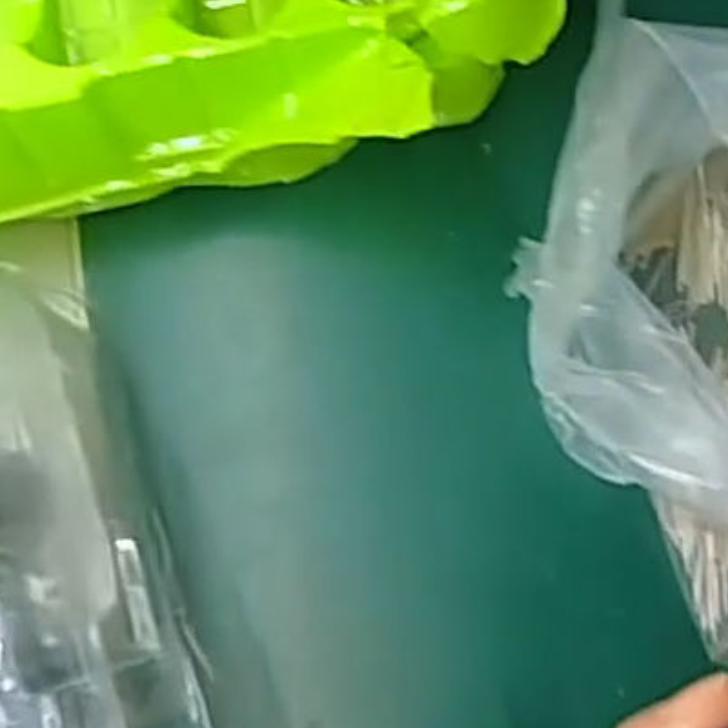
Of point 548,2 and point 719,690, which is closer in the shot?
point 719,690

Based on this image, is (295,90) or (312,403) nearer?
(295,90)

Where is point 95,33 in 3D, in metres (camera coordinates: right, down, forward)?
(-0.061, -0.077, 0.270)

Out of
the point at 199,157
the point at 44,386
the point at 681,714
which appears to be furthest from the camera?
the point at 199,157

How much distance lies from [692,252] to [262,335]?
10.6 cm

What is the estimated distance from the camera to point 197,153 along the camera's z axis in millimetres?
260

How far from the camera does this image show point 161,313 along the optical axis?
277mm

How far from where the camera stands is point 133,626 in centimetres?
22.8

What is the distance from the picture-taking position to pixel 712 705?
0.192 meters

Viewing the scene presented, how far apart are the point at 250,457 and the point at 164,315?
0.040m

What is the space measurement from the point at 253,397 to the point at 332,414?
19 mm

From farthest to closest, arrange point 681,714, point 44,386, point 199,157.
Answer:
point 199,157 > point 44,386 > point 681,714

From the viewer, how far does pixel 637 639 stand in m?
0.252

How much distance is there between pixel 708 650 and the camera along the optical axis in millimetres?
245

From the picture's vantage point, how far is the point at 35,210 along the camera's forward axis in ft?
0.871

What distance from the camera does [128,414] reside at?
273 millimetres

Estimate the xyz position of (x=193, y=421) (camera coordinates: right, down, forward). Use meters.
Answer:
(-0.039, 0.013, 0.272)

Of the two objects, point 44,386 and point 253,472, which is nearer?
point 44,386

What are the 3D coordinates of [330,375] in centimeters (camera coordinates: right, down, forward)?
(-0.7, 0.3, 27.5)

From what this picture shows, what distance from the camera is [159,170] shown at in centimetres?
26.2

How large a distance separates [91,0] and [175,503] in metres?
0.119

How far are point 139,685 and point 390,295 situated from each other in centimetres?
10.9

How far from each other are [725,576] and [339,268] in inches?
4.62
